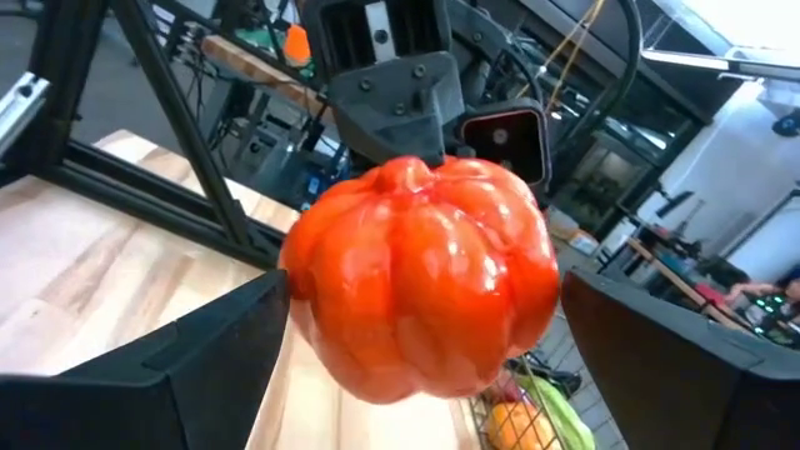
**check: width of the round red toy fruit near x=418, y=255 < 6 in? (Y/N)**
Y.

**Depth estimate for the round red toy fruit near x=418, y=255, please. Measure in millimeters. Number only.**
91

